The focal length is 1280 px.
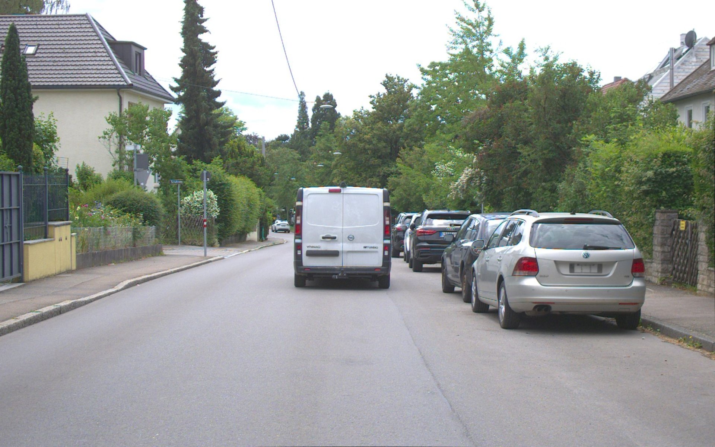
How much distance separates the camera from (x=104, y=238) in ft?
104

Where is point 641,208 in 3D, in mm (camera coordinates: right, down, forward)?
(5619, -213, 25061)

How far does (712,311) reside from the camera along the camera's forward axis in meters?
17.4

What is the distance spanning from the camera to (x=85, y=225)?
31.2 metres

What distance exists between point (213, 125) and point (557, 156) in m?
45.5

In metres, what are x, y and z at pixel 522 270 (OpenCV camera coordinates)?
(2.06, 0.63, 15.68)

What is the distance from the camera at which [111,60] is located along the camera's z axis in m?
61.7

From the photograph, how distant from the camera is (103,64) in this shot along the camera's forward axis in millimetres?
61434

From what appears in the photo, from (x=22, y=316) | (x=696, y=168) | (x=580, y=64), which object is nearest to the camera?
(x=22, y=316)

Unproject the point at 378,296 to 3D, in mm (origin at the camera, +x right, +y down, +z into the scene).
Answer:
(405, 1338, 22100)

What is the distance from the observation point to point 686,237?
2265 cm

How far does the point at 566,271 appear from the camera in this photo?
1515 cm

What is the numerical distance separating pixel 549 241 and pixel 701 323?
217cm

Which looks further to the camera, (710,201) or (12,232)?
(12,232)

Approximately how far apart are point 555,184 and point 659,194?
37.9 feet

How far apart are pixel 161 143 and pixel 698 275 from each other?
3759 centimetres

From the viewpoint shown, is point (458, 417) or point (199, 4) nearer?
point (458, 417)

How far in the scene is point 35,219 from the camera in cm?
2516

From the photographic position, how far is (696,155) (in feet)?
77.1

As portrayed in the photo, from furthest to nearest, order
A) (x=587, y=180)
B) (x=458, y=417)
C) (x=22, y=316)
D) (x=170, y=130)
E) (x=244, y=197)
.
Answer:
(x=244, y=197) > (x=170, y=130) > (x=587, y=180) > (x=22, y=316) > (x=458, y=417)

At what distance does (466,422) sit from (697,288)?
14505 mm

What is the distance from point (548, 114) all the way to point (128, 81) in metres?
30.3

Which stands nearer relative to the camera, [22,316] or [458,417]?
[458,417]
